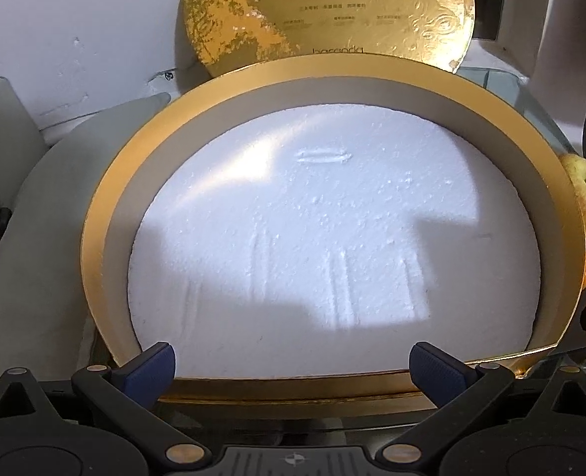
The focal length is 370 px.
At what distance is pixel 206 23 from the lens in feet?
1.269

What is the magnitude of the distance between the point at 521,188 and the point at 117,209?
35.1 cm

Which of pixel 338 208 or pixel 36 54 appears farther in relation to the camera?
pixel 36 54

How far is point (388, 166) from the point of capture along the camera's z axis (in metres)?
0.329

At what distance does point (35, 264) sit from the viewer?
31.1 cm

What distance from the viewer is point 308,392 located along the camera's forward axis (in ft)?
0.568

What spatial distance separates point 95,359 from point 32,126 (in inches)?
19.55

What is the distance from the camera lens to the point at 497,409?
0.075m

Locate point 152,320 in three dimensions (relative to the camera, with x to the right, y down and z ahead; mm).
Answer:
(-107, 62, 262)

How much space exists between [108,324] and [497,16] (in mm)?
706

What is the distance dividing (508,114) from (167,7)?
431 mm

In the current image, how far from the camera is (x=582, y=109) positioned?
454 mm

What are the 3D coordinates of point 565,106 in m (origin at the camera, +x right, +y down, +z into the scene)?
(0.459, -0.230, 0.474)

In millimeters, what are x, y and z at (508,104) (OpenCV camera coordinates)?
(185, -118, 268)

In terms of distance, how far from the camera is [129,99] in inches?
20.55

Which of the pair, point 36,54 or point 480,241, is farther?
point 36,54

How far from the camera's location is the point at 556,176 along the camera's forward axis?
0.227 meters

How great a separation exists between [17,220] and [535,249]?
1.808 feet

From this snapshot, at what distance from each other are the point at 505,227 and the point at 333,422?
0.676 feet

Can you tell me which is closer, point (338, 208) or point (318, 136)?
point (338, 208)

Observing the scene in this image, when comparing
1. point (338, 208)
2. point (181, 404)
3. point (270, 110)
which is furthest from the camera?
point (270, 110)

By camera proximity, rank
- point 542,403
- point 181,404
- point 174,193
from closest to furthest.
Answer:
point 542,403
point 181,404
point 174,193

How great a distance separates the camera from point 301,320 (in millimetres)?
249
